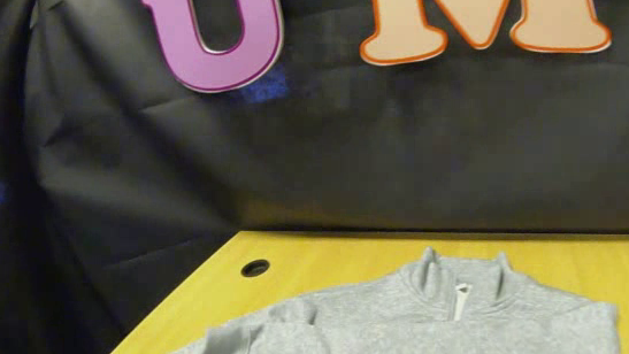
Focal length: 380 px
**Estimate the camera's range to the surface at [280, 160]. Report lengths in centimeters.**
67.8

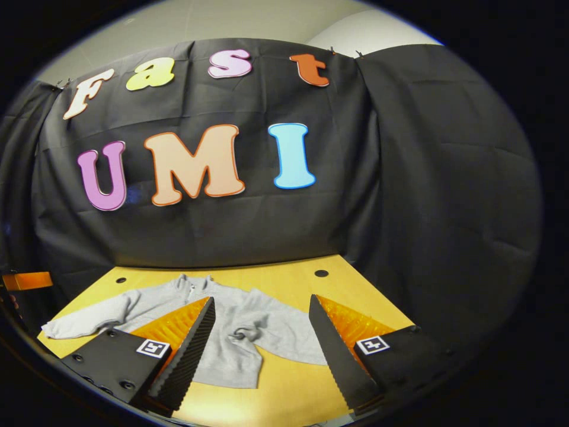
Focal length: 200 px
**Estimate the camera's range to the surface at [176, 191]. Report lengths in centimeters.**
66.5

